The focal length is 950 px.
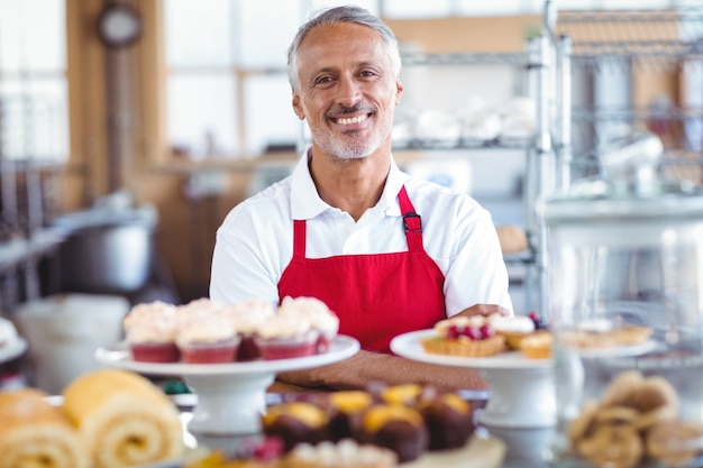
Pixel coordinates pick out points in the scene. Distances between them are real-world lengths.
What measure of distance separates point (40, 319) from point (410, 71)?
14.3ft

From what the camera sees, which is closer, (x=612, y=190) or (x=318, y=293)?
(x=612, y=190)

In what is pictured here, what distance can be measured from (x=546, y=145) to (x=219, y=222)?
5.77m

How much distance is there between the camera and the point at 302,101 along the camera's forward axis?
2.12 metres

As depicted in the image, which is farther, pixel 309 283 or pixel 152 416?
pixel 309 283

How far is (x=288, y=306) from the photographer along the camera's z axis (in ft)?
4.40

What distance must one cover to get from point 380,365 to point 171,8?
26.7 feet

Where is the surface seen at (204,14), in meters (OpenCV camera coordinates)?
(-1.41, -2.12, 9.15)

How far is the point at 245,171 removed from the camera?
28.8ft

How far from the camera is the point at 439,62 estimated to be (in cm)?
353

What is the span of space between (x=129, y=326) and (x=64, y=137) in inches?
323

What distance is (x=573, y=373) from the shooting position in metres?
1.08

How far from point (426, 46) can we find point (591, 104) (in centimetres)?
161

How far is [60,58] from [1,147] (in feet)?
6.61

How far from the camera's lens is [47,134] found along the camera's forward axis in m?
8.11

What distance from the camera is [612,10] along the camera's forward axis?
11.5 ft

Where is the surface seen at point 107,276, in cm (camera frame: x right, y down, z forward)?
(-176, 31, 684)

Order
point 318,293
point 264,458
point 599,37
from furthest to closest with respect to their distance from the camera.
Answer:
1. point 599,37
2. point 318,293
3. point 264,458

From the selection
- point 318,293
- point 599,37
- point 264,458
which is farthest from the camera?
point 599,37

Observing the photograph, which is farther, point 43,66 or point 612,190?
point 43,66

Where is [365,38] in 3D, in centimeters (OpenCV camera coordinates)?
(3, -41, 201)

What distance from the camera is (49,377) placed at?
474 centimetres

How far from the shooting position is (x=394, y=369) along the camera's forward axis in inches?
60.1
